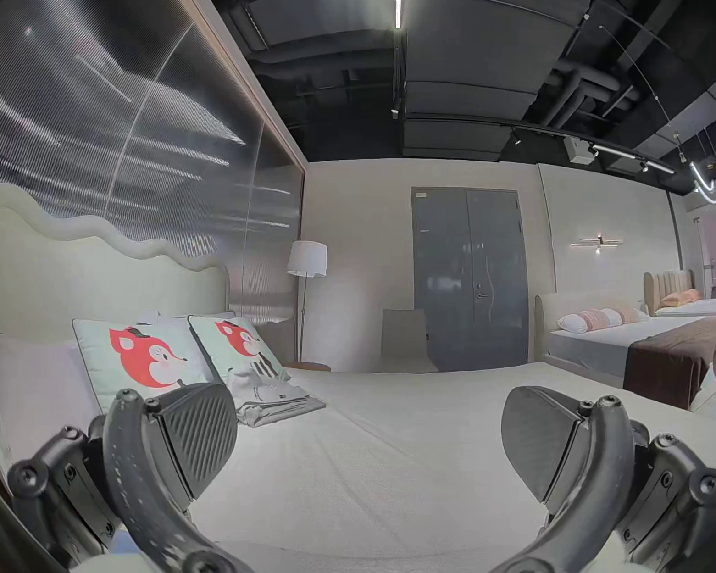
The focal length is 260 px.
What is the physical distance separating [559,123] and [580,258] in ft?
6.565

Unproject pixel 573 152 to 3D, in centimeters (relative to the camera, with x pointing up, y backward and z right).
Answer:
(193.6, -262.1, 319.8)

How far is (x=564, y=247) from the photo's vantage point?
2.689 meters

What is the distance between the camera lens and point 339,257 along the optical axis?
10.072ft

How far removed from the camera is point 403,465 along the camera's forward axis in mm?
520

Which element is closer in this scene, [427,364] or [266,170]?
[427,364]

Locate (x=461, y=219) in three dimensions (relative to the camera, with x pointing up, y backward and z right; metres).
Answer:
(0.810, -2.927, 1.257)

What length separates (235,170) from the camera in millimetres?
1706

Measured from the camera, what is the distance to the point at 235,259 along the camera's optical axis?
1.782 metres

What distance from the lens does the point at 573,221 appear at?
105.61 inches

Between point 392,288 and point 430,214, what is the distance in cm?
101.4

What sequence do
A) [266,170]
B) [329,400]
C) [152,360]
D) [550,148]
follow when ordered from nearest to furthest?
[152,360] < [329,400] < [266,170] < [550,148]

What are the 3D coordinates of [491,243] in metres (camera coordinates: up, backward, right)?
(0.506, -2.861, 1.616)

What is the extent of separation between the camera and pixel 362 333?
2.962 metres

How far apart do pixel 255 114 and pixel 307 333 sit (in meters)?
2.372

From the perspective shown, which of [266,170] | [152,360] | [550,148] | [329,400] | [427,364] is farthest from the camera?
[550,148]

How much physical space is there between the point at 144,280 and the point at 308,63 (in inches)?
111.62

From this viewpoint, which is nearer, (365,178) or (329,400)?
(329,400)

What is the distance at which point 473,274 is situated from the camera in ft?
9.416

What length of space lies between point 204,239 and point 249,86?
4.415ft

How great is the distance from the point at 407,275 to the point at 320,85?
281.1 centimetres

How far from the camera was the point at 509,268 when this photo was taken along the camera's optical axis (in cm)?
281.1

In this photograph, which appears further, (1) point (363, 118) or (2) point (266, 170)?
(1) point (363, 118)
